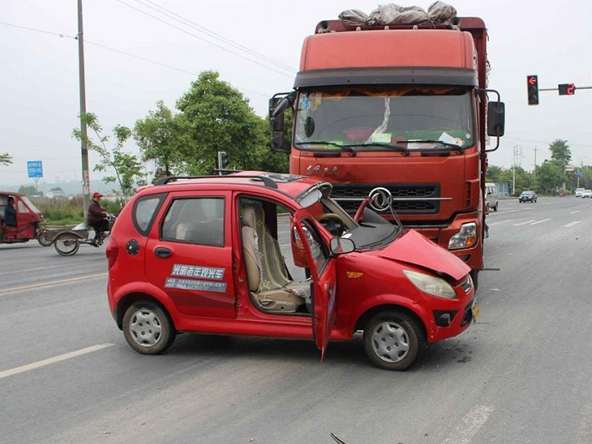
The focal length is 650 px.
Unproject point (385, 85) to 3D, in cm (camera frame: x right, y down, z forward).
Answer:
(111, -169, 805)

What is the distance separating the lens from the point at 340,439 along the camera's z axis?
13.6 ft

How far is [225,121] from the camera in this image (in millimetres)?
35564

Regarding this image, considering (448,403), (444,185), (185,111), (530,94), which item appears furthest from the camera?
(185,111)

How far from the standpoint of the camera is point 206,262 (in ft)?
19.3

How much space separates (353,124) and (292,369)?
11.5 ft

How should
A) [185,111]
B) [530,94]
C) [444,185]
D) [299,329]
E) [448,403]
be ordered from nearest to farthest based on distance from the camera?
[448,403] → [299,329] → [444,185] → [530,94] → [185,111]

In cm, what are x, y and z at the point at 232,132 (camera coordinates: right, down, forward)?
(-342, -488, 3552)

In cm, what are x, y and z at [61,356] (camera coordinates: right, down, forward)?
(-225, 129, 634)

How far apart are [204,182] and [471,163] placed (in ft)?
10.9

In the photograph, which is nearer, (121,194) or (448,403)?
(448,403)

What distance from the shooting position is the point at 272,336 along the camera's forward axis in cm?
578

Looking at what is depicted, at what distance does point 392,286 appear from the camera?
5.45m

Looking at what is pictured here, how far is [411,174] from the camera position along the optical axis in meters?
7.64

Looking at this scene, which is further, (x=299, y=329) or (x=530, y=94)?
(x=530, y=94)

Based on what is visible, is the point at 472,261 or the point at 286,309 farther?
the point at 472,261

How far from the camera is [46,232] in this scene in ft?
64.6

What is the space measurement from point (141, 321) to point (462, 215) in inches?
154

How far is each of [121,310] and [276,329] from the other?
1.58 metres

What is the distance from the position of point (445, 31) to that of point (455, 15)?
101 centimetres

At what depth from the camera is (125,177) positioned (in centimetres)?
3000

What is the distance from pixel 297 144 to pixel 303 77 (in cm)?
87

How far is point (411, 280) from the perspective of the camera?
5.44 metres
